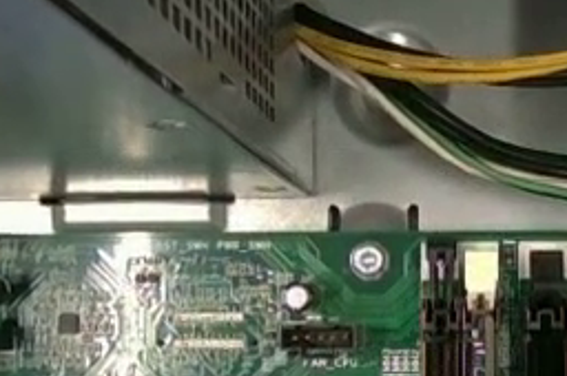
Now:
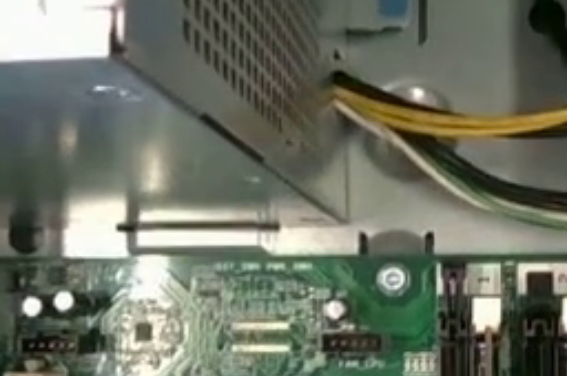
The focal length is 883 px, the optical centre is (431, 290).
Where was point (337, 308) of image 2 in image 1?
[301, 295]
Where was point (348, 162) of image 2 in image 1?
[317, 123]
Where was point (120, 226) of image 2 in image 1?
[44, 198]
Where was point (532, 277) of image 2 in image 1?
[537, 258]
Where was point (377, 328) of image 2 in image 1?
[349, 319]
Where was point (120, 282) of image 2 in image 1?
[41, 264]
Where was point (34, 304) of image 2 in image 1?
out of view
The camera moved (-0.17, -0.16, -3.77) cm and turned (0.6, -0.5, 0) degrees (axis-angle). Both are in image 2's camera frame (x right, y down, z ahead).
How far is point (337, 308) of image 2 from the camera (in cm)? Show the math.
In image 1: (301, 295)
Lens distortion: small
With the camera's turn undone = (301, 295) rotated by (-0.6, 0.5, 0) degrees = (309, 304)
Parallax in x = 309 - 337 = -28 px
Pixels from centre = 309 - 431 = -122 px
Depth = (focal length · move right - pixels from centre · move ahead) / parallax = (883 · (-0.17) - (-122) · (-3.77)) / (-28) = (-150.11 - 459.94) / (-28) = -610.05 / (-28) = 21.8 cm
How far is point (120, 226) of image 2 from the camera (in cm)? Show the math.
In image 1: (44, 198)
Lens distortion: small
With the camera's turn undone = (44, 198) rotated by (-0.6, 0.5, 0) degrees = (54, 208)
Parallax in x = 54 - 120 = -66 px
Pixels from centre = 54 - 431 = -377 px
Depth = (focal length · move right - pixels from centre · move ahead) / parallax = (883 · (-0.17) - (-377) · (-3.77)) / (-66) = (-150.11 - 1421.29) / (-66) = -1571.4 / (-66) = 23.8 cm
